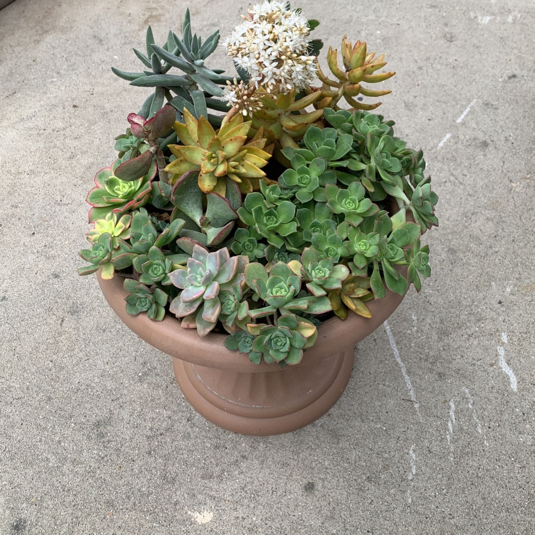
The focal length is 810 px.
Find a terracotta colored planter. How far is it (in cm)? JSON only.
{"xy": [254, 383], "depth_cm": 98.5}
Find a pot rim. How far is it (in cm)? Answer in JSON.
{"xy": [234, 359], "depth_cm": 81.3}
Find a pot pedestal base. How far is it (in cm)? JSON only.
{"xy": [266, 394], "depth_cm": 99.6}
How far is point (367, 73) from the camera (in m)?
0.865
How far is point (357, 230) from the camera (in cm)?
81.9
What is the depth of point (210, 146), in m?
0.790
